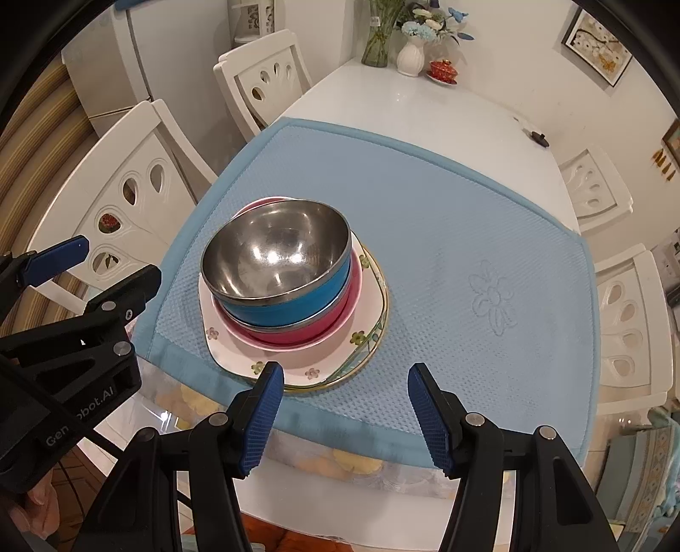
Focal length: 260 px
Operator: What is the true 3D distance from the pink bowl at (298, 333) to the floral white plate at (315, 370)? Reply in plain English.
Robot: It comes to 4.6 centimetres.
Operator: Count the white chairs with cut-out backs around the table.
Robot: There are four white chairs with cut-out backs.
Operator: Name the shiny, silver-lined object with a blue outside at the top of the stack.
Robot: It is a metal-lined bowl.
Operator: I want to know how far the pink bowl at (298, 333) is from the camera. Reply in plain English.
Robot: That's 19.1 centimetres.
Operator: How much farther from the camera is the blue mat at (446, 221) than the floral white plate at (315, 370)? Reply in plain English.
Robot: The blue mat at (446, 221) is farther by 11.2 centimetres.
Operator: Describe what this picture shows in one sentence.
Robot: Black gripper arms with blue-tipped fingers reach toward a stack of bowls and plates on a blue mat covering a white dining table with white chairs around it.
